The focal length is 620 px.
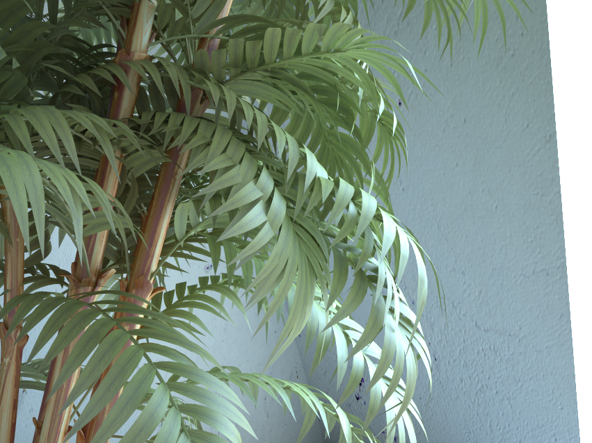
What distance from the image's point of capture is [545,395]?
1.76 metres

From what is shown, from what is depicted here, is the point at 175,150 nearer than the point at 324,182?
No

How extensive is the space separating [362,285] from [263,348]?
6.22 feet

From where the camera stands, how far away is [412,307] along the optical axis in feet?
6.47

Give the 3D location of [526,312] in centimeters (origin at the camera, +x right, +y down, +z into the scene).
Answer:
(62, 24, 168)

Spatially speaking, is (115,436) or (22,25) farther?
(115,436)

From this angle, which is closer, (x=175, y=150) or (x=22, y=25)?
(x=22, y=25)

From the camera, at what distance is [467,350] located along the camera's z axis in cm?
189

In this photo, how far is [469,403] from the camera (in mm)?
1986

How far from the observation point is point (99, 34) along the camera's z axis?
38.8 inches

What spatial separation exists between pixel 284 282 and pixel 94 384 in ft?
1.14

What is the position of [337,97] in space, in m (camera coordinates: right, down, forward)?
(0.05, -0.15, 0.75)

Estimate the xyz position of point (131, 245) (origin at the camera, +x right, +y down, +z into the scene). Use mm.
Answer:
(-204, 30, 759)

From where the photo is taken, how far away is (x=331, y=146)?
33.8 inches

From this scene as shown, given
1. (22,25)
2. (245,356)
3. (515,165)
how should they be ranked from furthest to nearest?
(245,356)
(515,165)
(22,25)

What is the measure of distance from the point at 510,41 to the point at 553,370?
35.3 inches

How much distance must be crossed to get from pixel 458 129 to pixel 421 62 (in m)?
0.19

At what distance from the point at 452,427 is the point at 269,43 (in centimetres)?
178

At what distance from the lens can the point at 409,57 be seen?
158cm

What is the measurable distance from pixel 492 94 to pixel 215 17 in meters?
0.94

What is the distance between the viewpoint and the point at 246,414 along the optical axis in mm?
2368

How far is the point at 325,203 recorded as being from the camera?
25.6 inches

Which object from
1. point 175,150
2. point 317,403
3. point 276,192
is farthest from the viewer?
point 317,403
